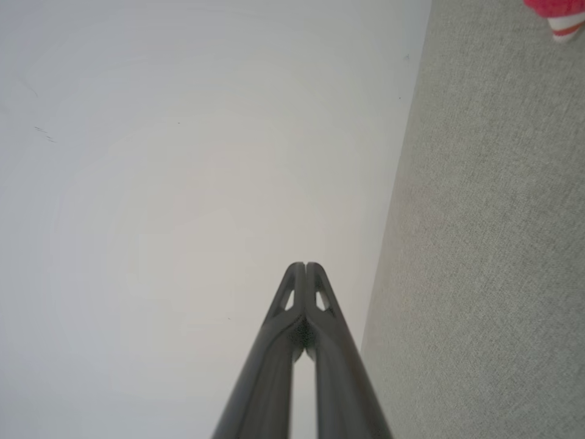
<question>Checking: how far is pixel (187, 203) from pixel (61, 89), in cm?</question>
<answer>28.9 centimeters.</answer>
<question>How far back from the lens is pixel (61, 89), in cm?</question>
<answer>54.3 centimeters.</answer>
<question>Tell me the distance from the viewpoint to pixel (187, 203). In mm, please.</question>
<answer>675 millimeters.</answer>
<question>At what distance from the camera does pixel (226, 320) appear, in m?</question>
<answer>0.816 meters.</answer>
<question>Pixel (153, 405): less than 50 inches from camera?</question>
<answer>Yes.</answer>
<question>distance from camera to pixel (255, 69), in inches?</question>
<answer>22.1 inches.</answer>
